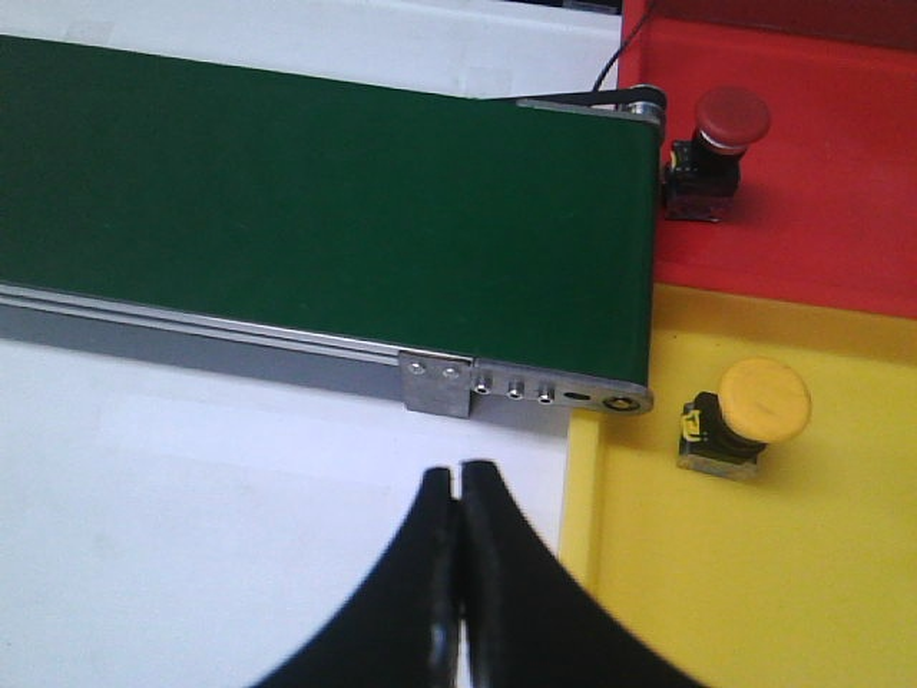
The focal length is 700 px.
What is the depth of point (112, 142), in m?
0.360
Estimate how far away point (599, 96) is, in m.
0.387
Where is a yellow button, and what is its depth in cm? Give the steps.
Pixel: (765, 402)
Edge pixels: (720, 407), (808, 393)
Apparent size = √((808 − 720)² + (407 − 393)²) = 89 px
Real size ≈ 3.7 cm
Depth = focal length × real size ÷ apparent size = 700 × 3.7 ÷ 89 = 29.1 cm
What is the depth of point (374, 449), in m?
0.363
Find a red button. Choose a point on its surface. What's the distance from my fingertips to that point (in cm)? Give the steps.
Where the fingertips would meet: pixel (472, 521), depth ≈ 11.7 cm
Red button: pixel (734, 118), depth ≈ 36.2 cm
Forward = object depth − fingertip depth = 36.2 − 11.7 = 24.5 cm
Right of the fingertips ≈ 14.0 cm
Down from the fingertips ≈ -13.8 cm
Distance = √(forward² + right² + down²) = √(24.5² + 14.0² + (-13.8)²) = 31.4 cm
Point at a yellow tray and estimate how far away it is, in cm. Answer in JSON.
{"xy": [775, 579], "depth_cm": 33.4}
